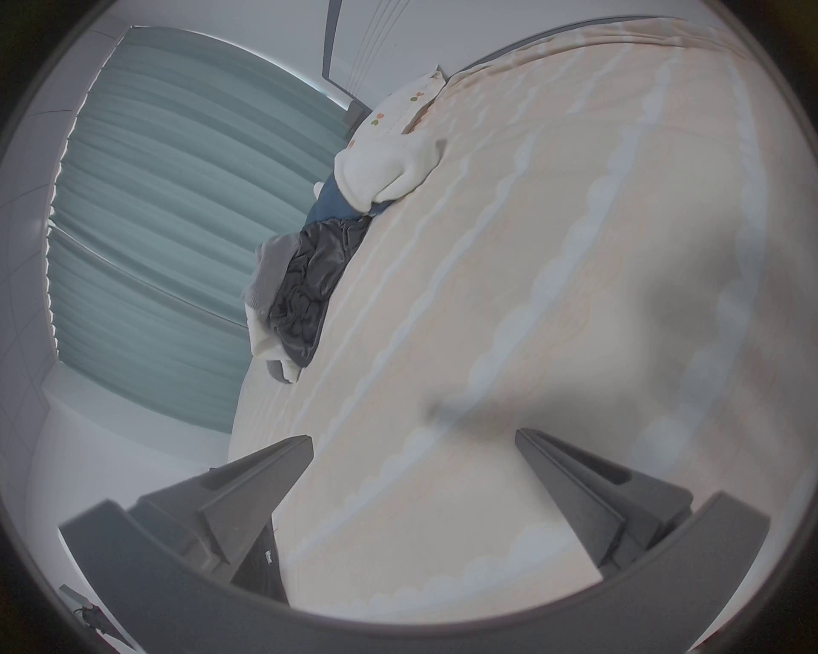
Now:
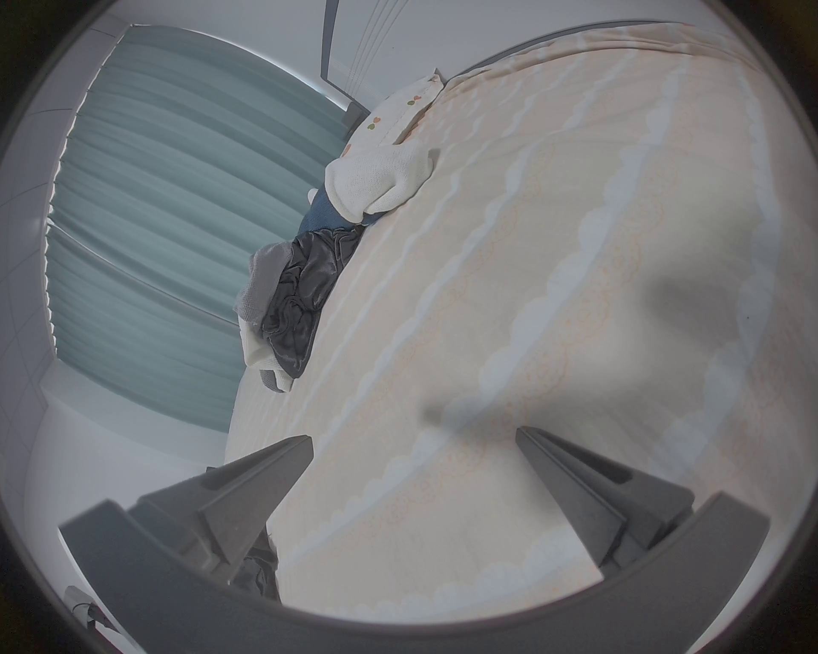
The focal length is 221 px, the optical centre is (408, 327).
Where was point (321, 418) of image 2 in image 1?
[331, 404]
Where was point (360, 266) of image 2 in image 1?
[369, 253]
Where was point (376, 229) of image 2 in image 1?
[385, 217]
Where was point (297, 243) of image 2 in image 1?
[305, 232]
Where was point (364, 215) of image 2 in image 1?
[372, 204]
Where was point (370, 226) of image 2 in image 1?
[378, 216]
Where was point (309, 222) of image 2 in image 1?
[317, 212]
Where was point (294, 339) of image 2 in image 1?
[302, 328]
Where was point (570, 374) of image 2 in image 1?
[594, 322]
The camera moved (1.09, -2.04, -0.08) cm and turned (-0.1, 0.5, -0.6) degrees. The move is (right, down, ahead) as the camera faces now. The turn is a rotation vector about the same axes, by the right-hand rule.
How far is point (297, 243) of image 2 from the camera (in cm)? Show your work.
Match in image 1: (305, 232)
Lens distortion: too large to triangulate
Estimated depth ≈ 33.1 cm
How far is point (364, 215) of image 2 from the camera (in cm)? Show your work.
Match in image 1: (372, 204)
Lens distortion: too large to triangulate
Estimated depth ≈ 32.0 cm
